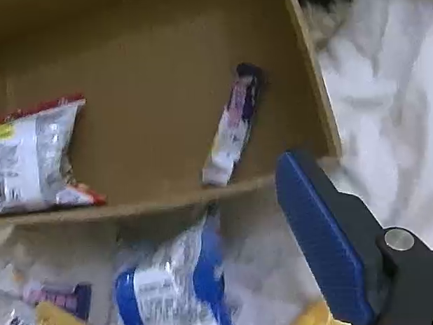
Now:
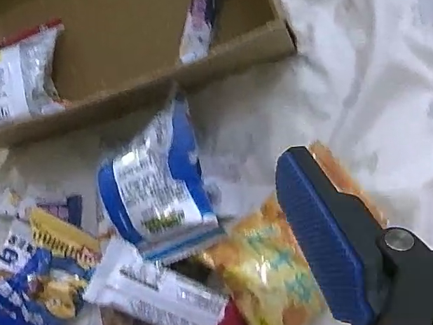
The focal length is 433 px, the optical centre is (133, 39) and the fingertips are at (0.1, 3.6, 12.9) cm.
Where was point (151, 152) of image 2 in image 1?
[177, 271]
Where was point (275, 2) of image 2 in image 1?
[325, 110]
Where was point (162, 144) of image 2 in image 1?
[188, 263]
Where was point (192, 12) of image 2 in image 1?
[229, 108]
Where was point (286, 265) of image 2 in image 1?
out of view
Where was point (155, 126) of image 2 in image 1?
[183, 243]
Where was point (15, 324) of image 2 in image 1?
out of view
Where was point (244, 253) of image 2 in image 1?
out of view
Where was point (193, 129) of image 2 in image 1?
[220, 242]
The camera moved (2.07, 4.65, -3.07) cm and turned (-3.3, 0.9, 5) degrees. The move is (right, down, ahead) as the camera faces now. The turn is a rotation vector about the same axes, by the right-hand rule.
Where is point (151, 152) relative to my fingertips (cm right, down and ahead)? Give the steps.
Same point in image 1: (177, 271)
Lens distortion: too large to triangulate
Estimated depth ≈ 25.4 cm
Right of the camera ≈ 1.1 cm
Down from the camera ≈ 6.8 cm
Offset = (right, down, depth) - fingertips = (1.1, 6.8, 25.4) - (0.1, 3.6, 12.9) = (1.0, 3.2, 12.5) cm
Would closing now pinch that exact spot? no
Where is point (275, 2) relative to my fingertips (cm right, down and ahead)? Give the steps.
Same point in image 1: (325, 110)
Lens distortion: too large to triangulate
Estimated depth ≈ 22.3 cm
Right of the camera ≈ 7.6 cm
Down from the camera ≈ -2.0 cm
Offset = (right, down, depth) - fingertips = (7.6, -2.0, 22.3) - (0.1, 3.6, 12.9) = (7.5, -5.6, 9.4) cm
Would closing now pinch that exact spot? no
